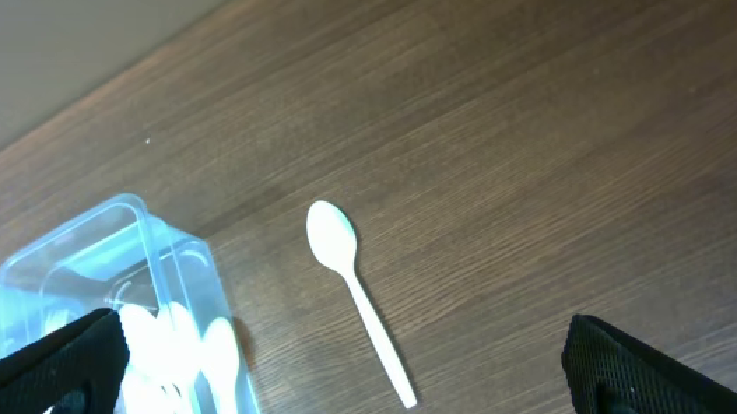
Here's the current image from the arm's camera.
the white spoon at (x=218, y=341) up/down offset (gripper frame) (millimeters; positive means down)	203
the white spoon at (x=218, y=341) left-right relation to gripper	left
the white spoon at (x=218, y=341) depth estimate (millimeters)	357
